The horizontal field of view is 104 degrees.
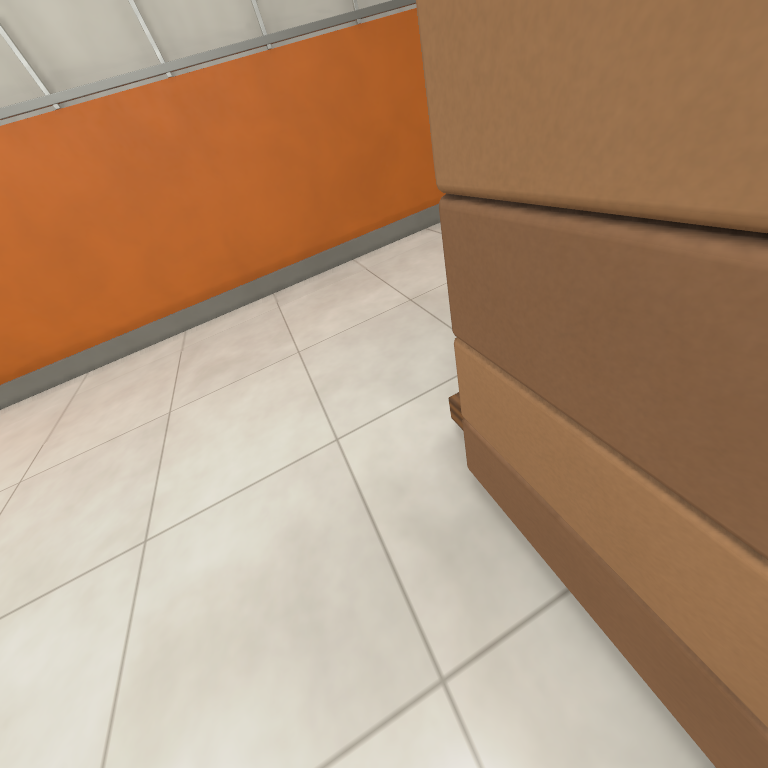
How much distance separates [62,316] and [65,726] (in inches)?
75.91

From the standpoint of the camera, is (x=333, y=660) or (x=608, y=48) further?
(x=333, y=660)

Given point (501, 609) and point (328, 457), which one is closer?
point (501, 609)

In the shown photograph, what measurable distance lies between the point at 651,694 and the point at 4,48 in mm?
2766

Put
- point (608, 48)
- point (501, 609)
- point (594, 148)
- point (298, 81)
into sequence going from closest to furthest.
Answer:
point (608, 48)
point (594, 148)
point (501, 609)
point (298, 81)

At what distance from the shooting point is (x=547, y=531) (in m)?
0.390

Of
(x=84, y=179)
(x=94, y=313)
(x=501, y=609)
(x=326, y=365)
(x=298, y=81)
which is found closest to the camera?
(x=501, y=609)

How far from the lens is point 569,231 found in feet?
0.577

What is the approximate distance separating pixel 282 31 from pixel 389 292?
1326 mm

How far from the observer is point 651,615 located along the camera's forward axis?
0.276 m

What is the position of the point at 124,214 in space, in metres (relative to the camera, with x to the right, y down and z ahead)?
(-1.358, -0.887, 1.562)

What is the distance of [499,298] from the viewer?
0.261 m

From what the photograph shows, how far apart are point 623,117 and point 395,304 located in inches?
54.46

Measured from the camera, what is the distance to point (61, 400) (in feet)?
5.339

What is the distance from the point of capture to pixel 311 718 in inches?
19.98

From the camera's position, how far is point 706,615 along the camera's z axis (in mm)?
216

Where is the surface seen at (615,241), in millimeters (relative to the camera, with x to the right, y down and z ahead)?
(121, -74, 156)

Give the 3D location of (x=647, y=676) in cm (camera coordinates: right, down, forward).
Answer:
(29.2, 32.4, 33.1)

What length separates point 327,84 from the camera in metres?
1.615

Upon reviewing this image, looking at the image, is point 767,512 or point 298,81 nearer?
point 767,512

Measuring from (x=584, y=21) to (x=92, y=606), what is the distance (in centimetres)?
124.3

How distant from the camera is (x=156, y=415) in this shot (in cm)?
129.2

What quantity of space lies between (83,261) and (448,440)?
6.901ft
